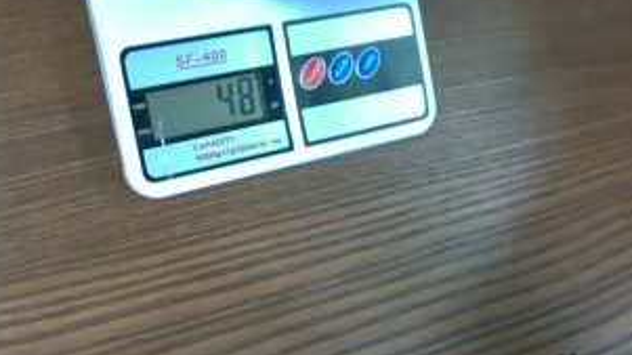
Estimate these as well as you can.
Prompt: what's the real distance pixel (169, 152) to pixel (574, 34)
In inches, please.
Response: 9.7 in

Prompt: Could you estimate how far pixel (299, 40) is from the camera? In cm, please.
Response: 29.8 cm

